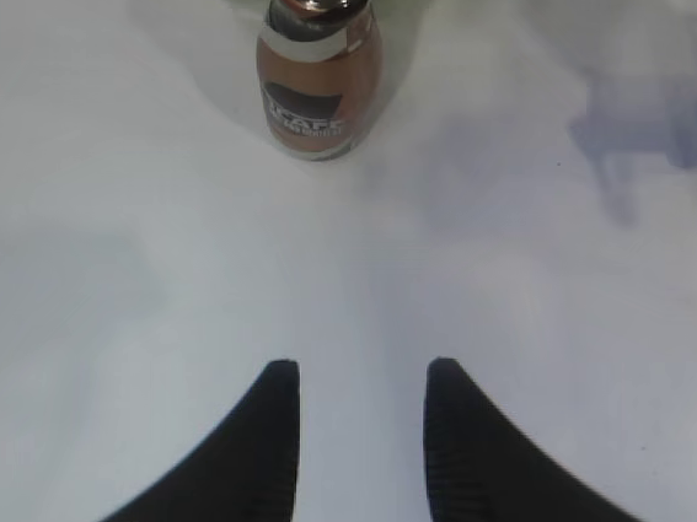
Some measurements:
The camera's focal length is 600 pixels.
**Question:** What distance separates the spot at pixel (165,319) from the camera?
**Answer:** approximately 32.7 centimetres

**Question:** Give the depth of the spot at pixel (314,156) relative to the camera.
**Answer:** approximately 32.9 centimetres

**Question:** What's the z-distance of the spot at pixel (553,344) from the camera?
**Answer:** approximately 33.7 centimetres

